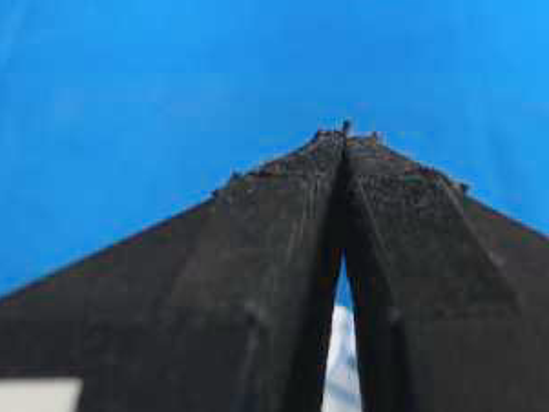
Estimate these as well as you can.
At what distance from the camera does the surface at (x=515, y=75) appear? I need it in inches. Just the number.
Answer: 25.4
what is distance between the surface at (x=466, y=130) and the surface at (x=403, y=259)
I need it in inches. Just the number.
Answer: 19.9
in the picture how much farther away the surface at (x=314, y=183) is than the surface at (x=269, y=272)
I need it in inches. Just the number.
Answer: 1.2
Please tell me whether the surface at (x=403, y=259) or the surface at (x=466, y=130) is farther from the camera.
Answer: surface at (x=466, y=130)
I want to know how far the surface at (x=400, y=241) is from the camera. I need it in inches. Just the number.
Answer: 4.5
